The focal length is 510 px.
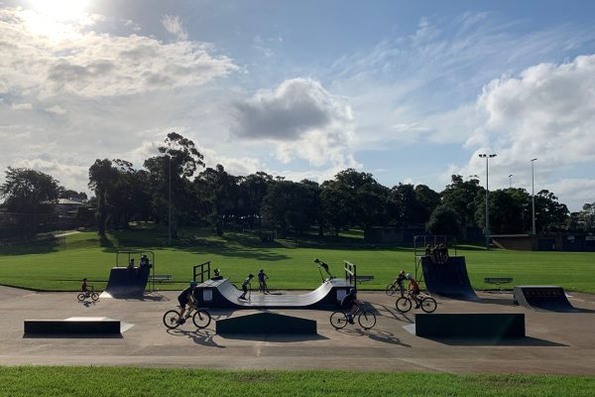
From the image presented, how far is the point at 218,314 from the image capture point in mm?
23297

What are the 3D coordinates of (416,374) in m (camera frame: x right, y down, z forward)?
(2.70, 3.98, 11.58)

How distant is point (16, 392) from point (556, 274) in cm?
4167

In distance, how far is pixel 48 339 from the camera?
55.5 ft

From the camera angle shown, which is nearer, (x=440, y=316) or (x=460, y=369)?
(x=460, y=369)

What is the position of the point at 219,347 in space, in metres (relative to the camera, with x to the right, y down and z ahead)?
(-2.41, 4.62, 15.86)

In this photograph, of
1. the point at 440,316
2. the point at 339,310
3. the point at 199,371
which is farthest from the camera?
the point at 339,310

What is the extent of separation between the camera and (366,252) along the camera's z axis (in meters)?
78.3

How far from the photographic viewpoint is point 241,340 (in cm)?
1684

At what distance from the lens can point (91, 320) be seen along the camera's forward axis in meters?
17.9

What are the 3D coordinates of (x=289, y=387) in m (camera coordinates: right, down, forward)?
(-0.17, 3.78, 10.27)

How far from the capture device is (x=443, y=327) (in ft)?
58.5

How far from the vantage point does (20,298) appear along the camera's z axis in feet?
93.5

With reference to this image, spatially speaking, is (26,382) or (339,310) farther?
(339,310)

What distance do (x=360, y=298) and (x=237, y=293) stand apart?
22.0 ft

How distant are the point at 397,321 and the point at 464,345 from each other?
4977mm

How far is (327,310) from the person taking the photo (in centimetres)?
2389

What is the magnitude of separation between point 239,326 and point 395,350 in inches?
216

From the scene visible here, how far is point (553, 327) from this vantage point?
20234 millimetres

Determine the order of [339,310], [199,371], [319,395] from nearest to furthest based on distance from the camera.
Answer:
[319,395] < [199,371] < [339,310]

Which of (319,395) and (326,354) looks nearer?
(319,395)

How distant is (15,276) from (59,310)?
18400 millimetres

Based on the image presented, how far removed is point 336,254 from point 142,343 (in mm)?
57024
